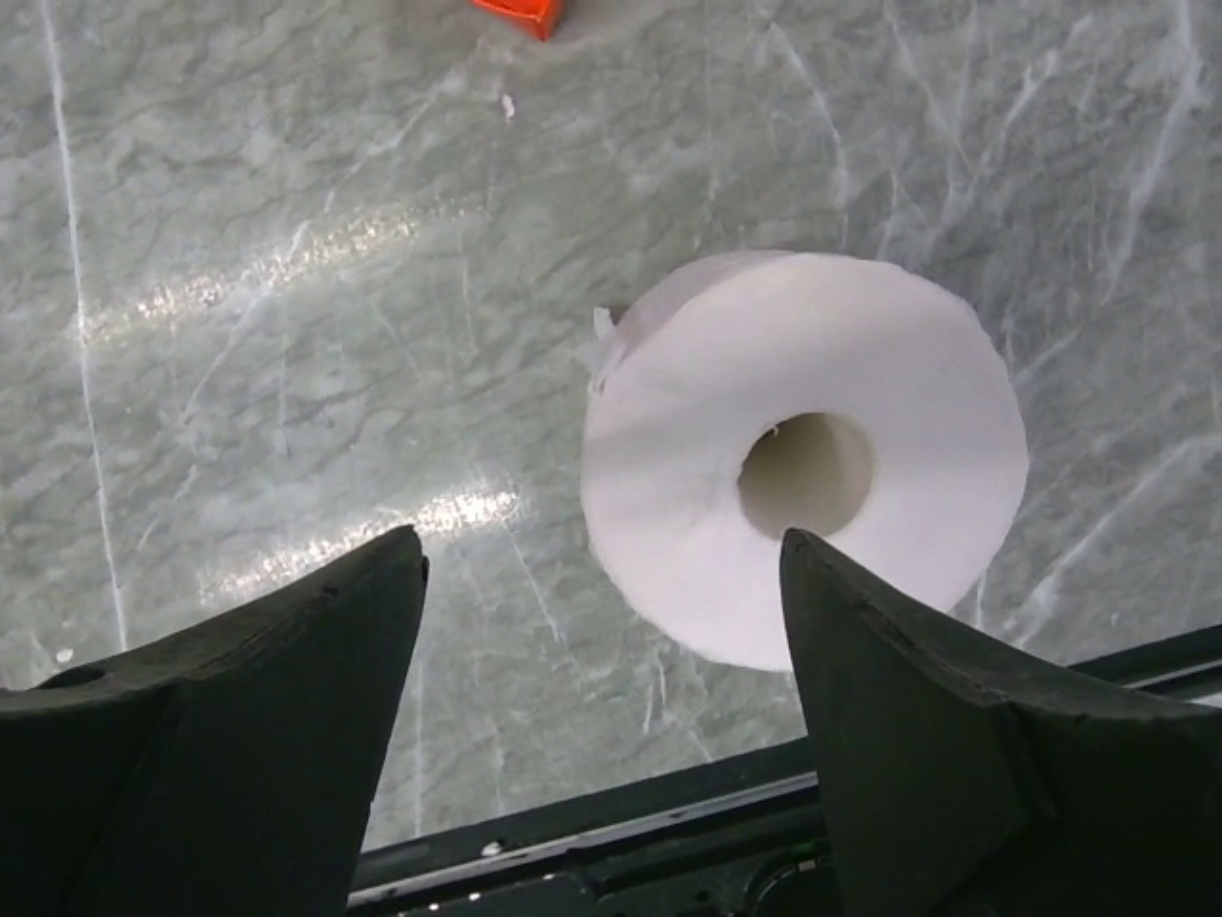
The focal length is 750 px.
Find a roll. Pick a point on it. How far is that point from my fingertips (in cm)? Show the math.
Where the fingertips would meet: at (598, 548), depth ≈ 14.9 cm
Roll: at (825, 396), depth ≈ 18.3 cm
Forward = object depth - fingertip depth = 18.3 - 14.9 = 3.4 cm
Right of the fingertips ≈ 5.4 cm
Down from the fingertips ≈ -3.3 cm
Straight-line distance = √(forward² + right² + down²) = √(3.4² + 5.4² + (-3.3)²) = 7.2 cm
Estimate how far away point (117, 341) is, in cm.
27.9
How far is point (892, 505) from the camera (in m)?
0.191
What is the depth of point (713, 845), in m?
0.346
